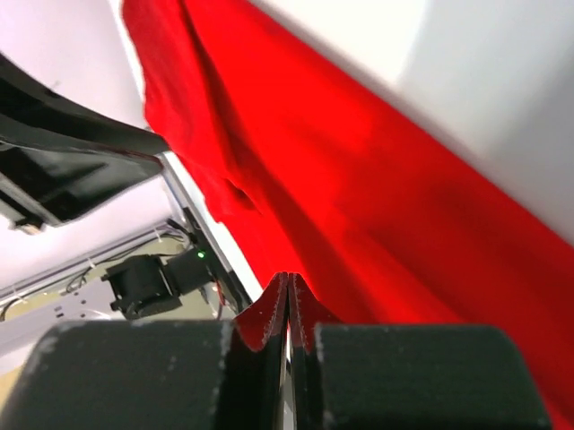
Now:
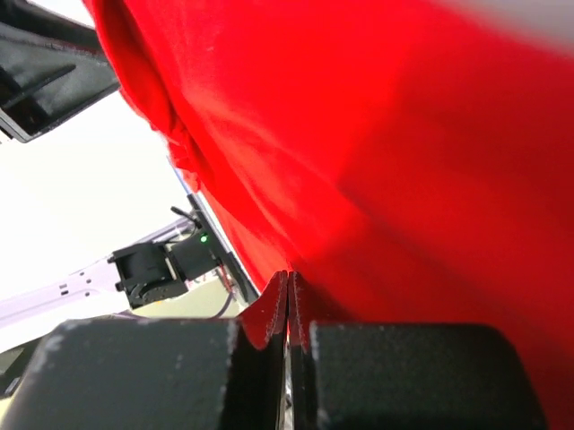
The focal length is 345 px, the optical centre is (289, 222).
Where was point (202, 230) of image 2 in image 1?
[198, 246]
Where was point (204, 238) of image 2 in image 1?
[201, 254]
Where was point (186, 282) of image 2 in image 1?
[181, 297]
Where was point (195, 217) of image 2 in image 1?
[191, 231]
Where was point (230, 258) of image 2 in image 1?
[229, 277]
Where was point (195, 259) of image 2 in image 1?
[191, 274]
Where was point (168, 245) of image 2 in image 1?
[163, 259]
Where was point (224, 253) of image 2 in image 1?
[223, 271]
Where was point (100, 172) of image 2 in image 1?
hidden
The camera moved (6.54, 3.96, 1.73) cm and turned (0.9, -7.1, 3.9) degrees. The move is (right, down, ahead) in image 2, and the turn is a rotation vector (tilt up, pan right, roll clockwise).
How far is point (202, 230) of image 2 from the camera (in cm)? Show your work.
Same point in image 1: (198, 246)
Lens distortion: small
Corrected for the turn = (198, 246) rotated by (-0.9, 7.1, -3.9) degrees = (244, 255)
Shift in x = 244 - 202 = 42 px
Pixels from centre = 244 - 289 = -45 px
Depth = (focal length * move right - pixels from centre * move ahead) / shift = (345 * 6.54 - (-45) * 1.73) / 42 = (2256.3 - (-77.85)) / 42 = 2334.15 / 42 = 55.6 cm
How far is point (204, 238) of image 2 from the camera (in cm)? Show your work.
Same point in image 1: (201, 254)
Lens distortion: small
Corrected for the turn = (201, 254) rotated by (-0.9, 7.1, -3.9) degrees = (248, 263)
Shift in x = 248 - 204 = 44 px
Pixels from centre = 248 - 289 = -41 px
Depth = (focal length * move right - pixels from centre * move ahead) / shift = (345 * 6.54 - (-41) * 1.73) / 44 = (2256.3 - (-70.93)) / 44 = 2327.23 / 44 = 52.9 cm
